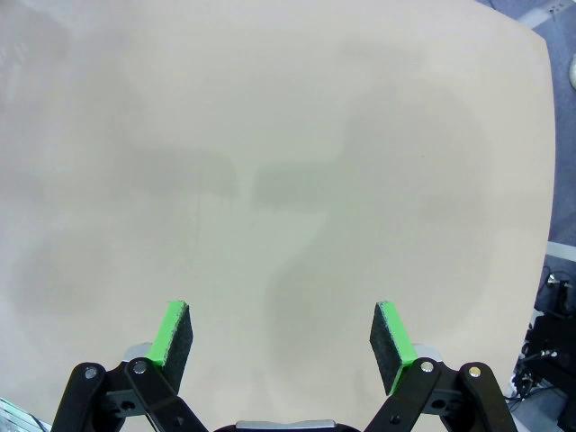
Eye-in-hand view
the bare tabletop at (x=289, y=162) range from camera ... 10.9 in
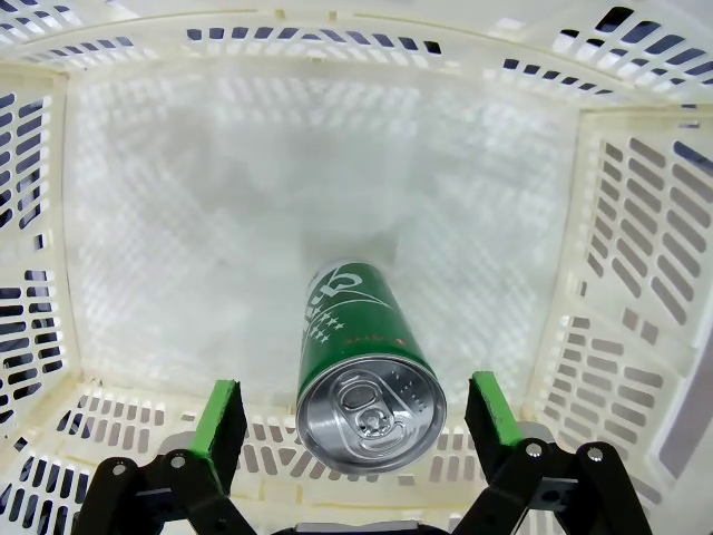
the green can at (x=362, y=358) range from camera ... 5.0 in
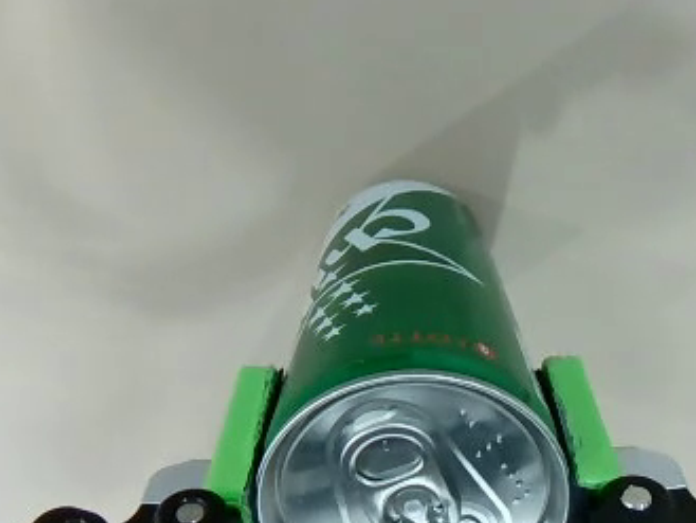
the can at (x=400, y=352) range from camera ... 4.7 in
